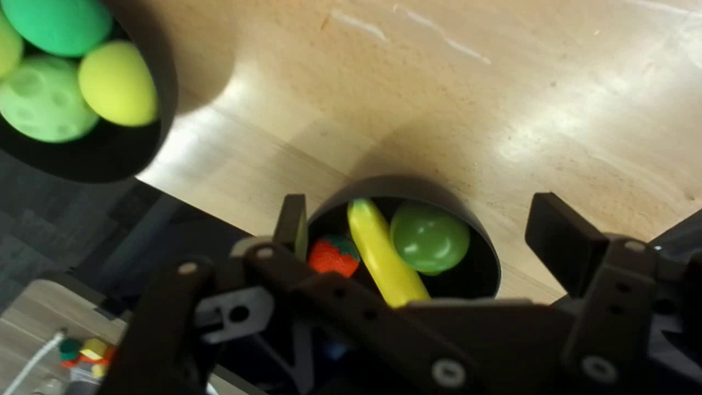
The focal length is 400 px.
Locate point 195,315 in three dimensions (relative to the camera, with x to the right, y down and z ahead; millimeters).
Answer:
(-39, 30, 99)

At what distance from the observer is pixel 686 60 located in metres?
0.263

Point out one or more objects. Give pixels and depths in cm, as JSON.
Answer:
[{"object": "banana bowl", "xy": [406, 187], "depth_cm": 31.4}]

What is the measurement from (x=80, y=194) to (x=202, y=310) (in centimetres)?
187.4

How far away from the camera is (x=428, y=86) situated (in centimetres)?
29.8

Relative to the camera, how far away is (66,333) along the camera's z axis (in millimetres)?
930

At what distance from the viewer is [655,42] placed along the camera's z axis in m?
0.259

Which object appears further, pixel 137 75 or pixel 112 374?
pixel 137 75

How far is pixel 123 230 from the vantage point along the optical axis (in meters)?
1.733

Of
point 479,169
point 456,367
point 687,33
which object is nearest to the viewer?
point 456,367

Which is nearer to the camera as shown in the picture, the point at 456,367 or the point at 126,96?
the point at 456,367

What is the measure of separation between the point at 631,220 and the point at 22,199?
2130 millimetres

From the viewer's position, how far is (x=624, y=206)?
0.336 metres

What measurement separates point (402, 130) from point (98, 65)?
21.8 centimetres

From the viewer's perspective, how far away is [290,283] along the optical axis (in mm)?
100

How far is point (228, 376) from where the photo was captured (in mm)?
1008

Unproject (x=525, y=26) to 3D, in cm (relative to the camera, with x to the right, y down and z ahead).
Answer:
(11.3, -11.0, 26.4)
